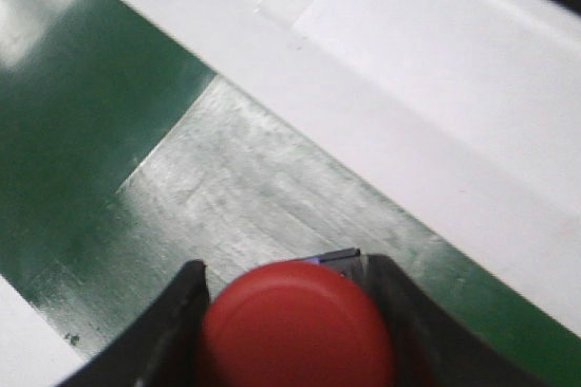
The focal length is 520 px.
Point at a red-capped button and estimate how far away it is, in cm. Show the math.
Pixel: (294, 349)
Edges: (199, 342), (390, 342)
Size in pixels = 390 - 199 = 191 px
Physical size ~ 3.5 cm
Depth = focal length * physical size / size in pixels = 520 * 3.5 / 191 = 9.5 cm
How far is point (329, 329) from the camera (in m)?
0.092
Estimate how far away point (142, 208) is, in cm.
25.3
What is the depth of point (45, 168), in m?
0.264
